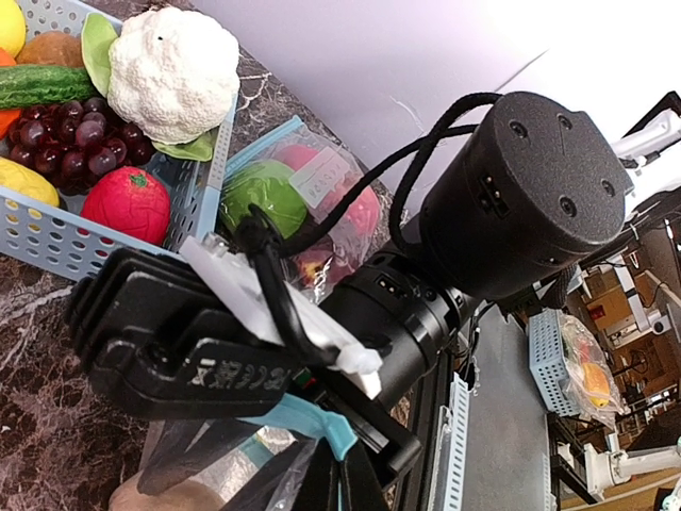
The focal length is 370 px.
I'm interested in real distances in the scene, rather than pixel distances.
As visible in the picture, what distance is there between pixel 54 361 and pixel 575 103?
774 millimetres

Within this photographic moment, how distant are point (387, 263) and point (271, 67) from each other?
60.3 centimetres

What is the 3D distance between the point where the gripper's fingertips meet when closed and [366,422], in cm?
2.2

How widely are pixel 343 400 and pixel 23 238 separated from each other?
0.652 ft

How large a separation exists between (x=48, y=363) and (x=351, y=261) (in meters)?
0.263

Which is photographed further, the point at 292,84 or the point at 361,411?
the point at 292,84

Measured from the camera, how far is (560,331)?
27.61 inches

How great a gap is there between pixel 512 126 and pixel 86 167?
24.6 centimetres

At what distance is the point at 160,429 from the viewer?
20.4 centimetres

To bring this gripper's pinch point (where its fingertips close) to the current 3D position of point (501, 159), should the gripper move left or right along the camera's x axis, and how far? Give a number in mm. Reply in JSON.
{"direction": "right", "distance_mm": 44}

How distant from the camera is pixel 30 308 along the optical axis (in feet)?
0.585

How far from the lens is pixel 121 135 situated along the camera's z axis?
0.753 feet

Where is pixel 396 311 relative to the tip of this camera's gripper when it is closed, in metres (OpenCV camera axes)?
(0.023, -0.032, 0.050)

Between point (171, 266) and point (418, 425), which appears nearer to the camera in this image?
point (171, 266)

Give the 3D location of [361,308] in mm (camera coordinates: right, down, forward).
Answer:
(12, 21, 146)

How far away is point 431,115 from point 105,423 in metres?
0.646

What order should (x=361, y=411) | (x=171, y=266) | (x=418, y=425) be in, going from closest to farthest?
(x=171, y=266), (x=361, y=411), (x=418, y=425)

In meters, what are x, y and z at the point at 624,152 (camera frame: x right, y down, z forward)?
(0.211, -0.075, 0.196)

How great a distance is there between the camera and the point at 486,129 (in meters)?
0.097

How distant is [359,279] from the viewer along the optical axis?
0.157 m

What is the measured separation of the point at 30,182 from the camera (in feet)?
0.558

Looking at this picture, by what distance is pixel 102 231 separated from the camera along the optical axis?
159mm

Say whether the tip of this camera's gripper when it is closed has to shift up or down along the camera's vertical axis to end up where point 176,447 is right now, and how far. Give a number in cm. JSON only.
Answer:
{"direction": "down", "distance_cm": 2.7}

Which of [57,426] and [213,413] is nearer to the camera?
[213,413]

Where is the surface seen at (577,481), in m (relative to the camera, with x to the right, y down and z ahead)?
(0.600, 0.548, 0.631)

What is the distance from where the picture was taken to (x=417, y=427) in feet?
1.258

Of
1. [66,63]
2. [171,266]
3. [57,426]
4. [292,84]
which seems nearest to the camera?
[171,266]
